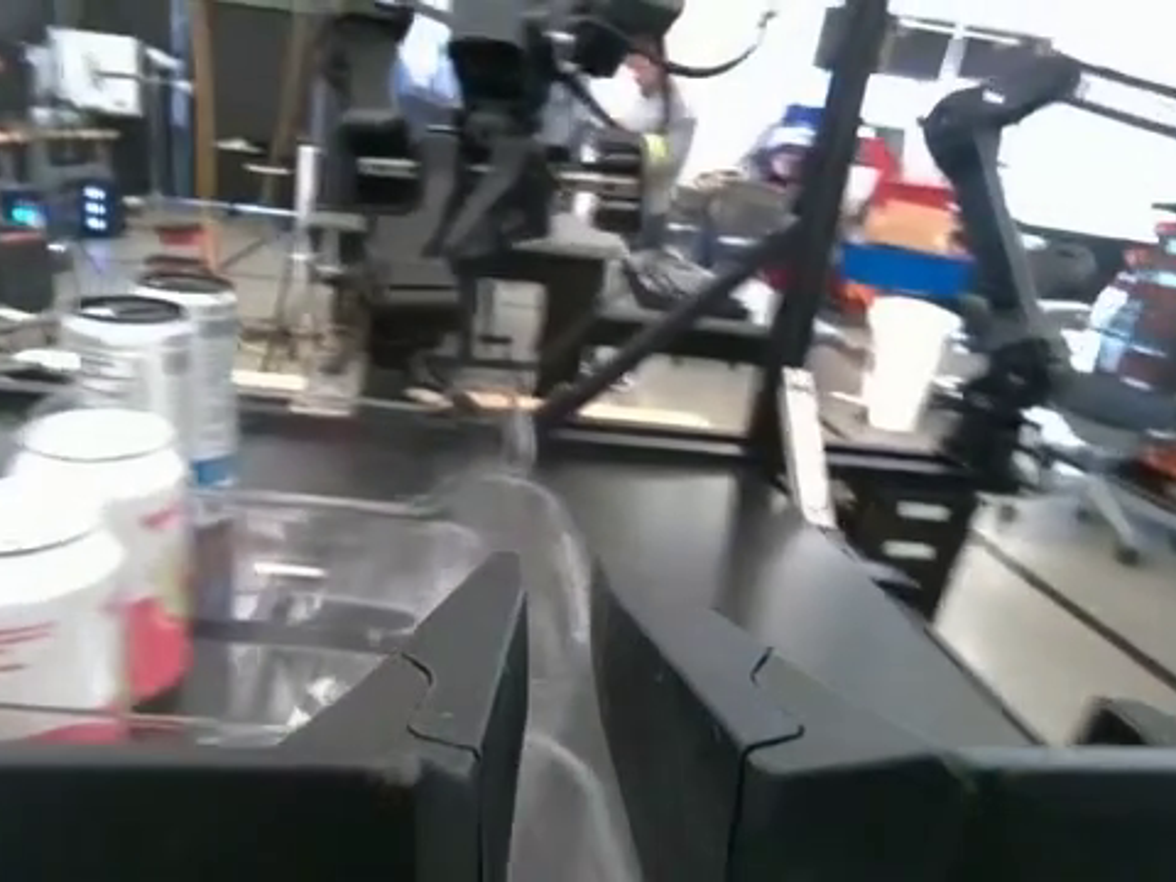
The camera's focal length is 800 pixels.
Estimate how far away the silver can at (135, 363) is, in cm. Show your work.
True size ≈ 5.4 cm
Opposite edges: (80, 360), (190, 366)
Size in the image = √((190 − 80)² + (366 − 360)²) = 110 px
Distance = focal length × true size ÷ size in the image = 800 × 5.4 ÷ 110 = 39.3 cm
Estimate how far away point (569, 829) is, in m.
0.33
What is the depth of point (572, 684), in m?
0.42
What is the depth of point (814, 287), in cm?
71.4
